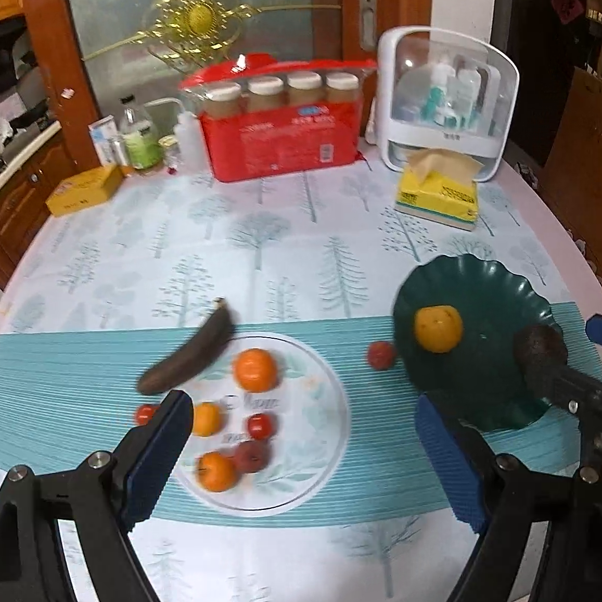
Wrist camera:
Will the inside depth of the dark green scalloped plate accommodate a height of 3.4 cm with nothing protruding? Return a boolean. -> false
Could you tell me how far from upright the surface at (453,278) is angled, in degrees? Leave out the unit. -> 67
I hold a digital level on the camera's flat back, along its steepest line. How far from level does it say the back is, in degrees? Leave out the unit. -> 37
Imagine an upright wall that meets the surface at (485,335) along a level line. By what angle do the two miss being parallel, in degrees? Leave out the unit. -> 89
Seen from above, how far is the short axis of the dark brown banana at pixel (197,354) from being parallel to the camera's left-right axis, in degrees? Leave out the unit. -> 41
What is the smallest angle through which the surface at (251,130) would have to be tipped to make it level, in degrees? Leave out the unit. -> 85
